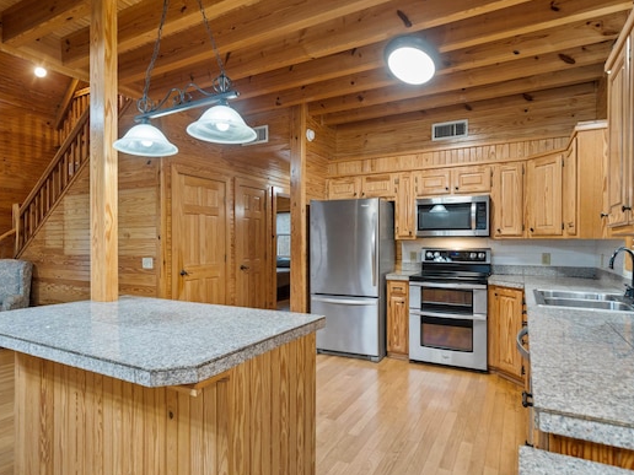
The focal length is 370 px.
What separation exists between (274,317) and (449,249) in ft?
9.66

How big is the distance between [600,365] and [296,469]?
1.30m

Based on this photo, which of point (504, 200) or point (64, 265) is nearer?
point (504, 200)

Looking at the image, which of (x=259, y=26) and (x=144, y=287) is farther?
(x=144, y=287)

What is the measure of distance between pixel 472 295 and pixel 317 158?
2.37 m

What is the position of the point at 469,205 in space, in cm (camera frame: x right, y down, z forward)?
(159, -33, 376)

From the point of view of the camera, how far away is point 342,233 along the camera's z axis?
4057mm

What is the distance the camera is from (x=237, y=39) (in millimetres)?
2892

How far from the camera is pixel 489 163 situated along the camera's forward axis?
12.3 ft

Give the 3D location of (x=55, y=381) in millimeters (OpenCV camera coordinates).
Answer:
(-1208, 667, 1731)

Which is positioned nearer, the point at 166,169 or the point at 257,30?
the point at 257,30

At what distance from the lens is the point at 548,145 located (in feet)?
12.2

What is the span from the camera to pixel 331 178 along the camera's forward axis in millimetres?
4597

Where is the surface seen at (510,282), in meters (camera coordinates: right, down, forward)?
(1.76, 0.41, 3.28)

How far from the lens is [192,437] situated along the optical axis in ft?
4.33

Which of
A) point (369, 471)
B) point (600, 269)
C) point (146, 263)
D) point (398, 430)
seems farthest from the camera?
point (146, 263)

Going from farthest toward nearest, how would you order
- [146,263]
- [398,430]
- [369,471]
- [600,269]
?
[146,263] → [600,269] → [398,430] → [369,471]

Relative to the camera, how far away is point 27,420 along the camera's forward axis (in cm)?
183

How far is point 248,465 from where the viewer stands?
53.6 inches

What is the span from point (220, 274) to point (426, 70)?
3345 millimetres

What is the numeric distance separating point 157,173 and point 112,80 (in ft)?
5.62

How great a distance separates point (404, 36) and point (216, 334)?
2.54m

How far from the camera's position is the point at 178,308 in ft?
6.51
